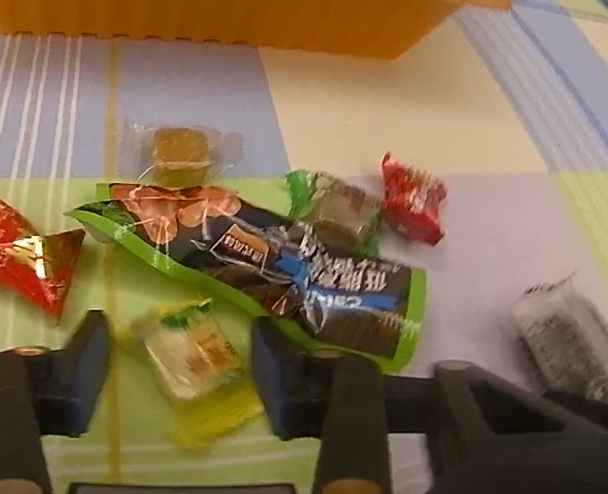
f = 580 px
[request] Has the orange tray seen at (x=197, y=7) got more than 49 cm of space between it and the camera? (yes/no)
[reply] No.
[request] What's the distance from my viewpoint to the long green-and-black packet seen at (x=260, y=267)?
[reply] It's about 17.1 cm away.
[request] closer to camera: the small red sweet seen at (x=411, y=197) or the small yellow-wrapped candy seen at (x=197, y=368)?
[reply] It's the small yellow-wrapped candy.
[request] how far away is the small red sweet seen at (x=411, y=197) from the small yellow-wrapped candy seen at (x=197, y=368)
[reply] Close to 10.7 cm.
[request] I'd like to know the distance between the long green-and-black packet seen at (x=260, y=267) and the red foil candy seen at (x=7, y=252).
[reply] It's about 7.6 cm.
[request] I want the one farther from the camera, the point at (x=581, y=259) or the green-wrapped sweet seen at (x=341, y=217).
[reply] The farther one is the point at (x=581, y=259).
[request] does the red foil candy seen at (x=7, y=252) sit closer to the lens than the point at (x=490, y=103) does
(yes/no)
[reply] Yes.
